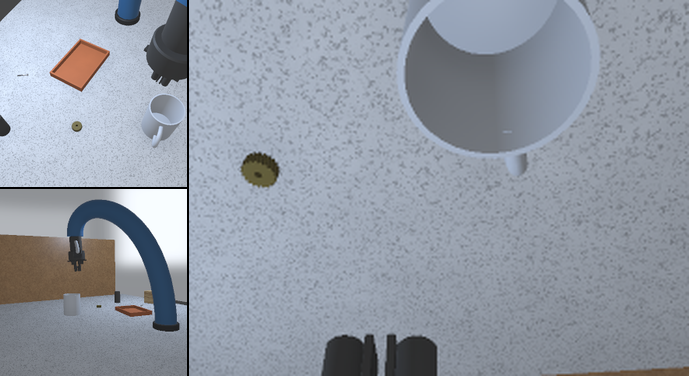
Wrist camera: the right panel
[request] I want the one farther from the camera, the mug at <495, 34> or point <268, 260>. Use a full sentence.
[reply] Out of the mug at <495, 34> and point <268, 260>, the one further from the camera is point <268, 260>.
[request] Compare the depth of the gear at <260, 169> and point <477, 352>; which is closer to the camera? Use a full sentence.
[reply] Comparing the gear at <260, 169> with point <477, 352>, the nearer to the camera is the gear at <260, 169>.
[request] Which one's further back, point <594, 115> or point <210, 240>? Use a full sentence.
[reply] As for point <594, 115> and point <210, 240>, the farther away is point <210, 240>.
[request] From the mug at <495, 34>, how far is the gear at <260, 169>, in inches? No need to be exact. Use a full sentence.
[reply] From the mug at <495, 34> to the gear at <260, 169> it is 7 inches.
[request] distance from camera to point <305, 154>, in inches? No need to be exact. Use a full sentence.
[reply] From the viewpoint of this photo, point <305, 154> is 13 inches away.
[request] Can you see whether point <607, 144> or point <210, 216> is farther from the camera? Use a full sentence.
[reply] From the camera's viewpoint, the farther of point <607, 144> and point <210, 216> is point <210, 216>.
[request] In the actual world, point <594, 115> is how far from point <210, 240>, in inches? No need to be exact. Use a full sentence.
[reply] A string stretched from point <594, 115> to point <210, 240> would measure 13 inches.
